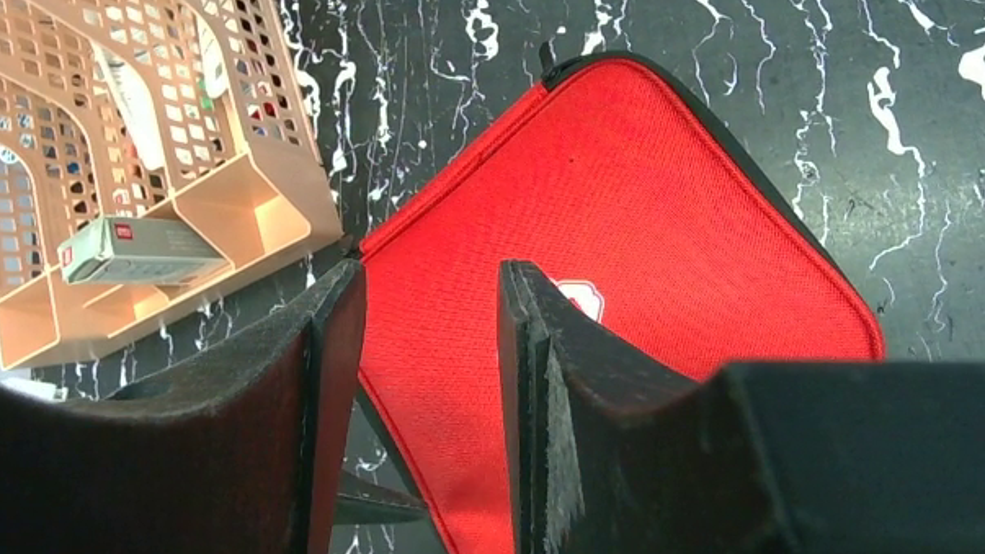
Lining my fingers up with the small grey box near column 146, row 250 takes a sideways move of 22.2 centimeters left.
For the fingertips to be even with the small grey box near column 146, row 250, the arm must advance 19.0 centimeters.
